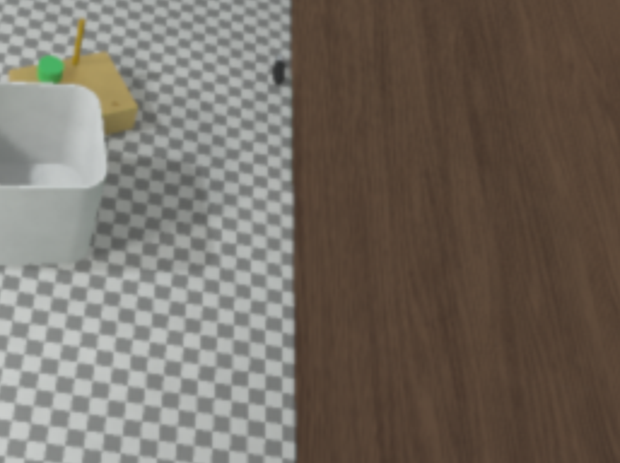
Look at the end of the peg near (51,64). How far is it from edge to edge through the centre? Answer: Approx. 1.1 inches
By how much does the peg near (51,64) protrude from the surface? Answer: Approx. 0.7 inches
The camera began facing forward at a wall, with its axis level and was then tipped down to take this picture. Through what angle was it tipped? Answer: Approx. 50 deg
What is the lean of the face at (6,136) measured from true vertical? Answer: Approx. 0 deg
